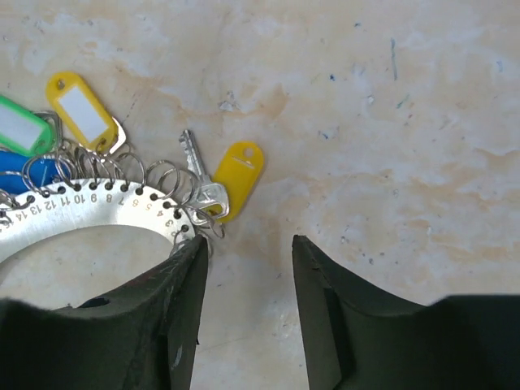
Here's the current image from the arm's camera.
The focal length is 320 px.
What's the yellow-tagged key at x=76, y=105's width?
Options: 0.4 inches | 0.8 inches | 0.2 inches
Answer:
0.8 inches
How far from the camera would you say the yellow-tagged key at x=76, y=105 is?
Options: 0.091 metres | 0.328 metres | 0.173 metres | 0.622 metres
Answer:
0.173 metres
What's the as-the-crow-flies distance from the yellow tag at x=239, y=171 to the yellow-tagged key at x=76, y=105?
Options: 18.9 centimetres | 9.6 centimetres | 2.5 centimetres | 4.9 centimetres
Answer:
9.6 centimetres
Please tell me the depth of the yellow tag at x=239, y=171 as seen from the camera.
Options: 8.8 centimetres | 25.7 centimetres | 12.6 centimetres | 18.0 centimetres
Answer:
18.0 centimetres
